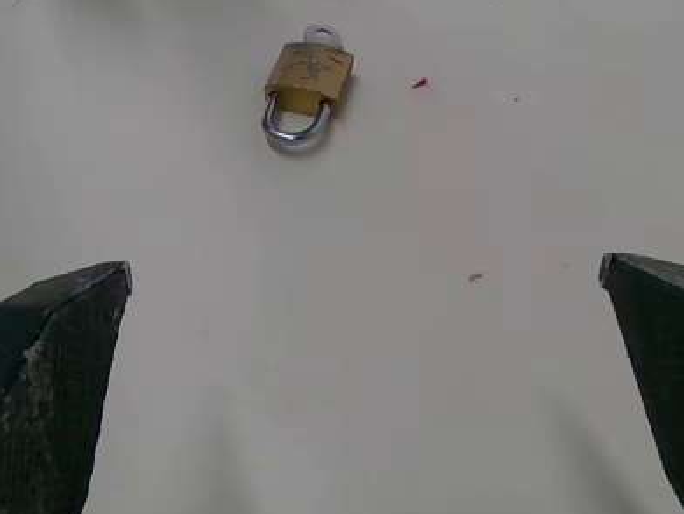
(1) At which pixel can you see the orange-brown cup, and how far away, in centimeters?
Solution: Not found.
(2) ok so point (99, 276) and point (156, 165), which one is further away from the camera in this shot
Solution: Point (156, 165).
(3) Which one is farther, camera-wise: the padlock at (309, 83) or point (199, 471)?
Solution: The padlock at (309, 83).
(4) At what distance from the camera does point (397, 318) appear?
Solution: 17.5 centimetres.
